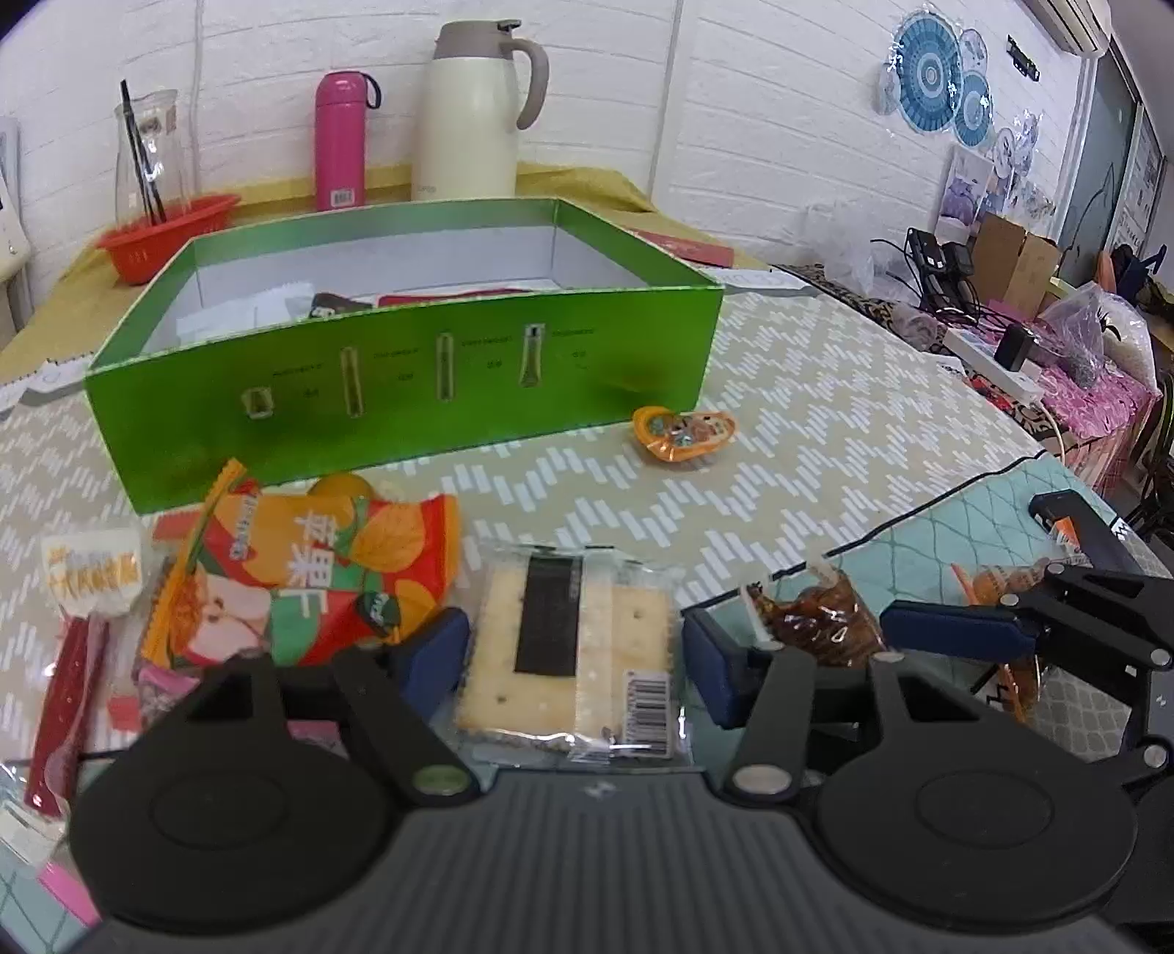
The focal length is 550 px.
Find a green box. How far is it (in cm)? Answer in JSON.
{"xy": [412, 367], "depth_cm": 19.4}
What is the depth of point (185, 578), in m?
0.12
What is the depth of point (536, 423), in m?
0.24
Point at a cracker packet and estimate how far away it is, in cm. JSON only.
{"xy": [569, 646], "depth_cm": 13.8}
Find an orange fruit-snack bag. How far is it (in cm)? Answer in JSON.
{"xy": [316, 580], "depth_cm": 14.2}
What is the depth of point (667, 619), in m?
0.15
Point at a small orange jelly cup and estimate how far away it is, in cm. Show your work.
Pixel: (683, 433)
Opposite edges: (633, 432), (731, 441)
Span in pixels = √((731 - 633)² + (441 - 432)²) = 98 px
Physical span ≈ 4.4 cm
Distance = focal length × physical span / span in pixels = 550 × 4.4 / 98 = 24.7 cm
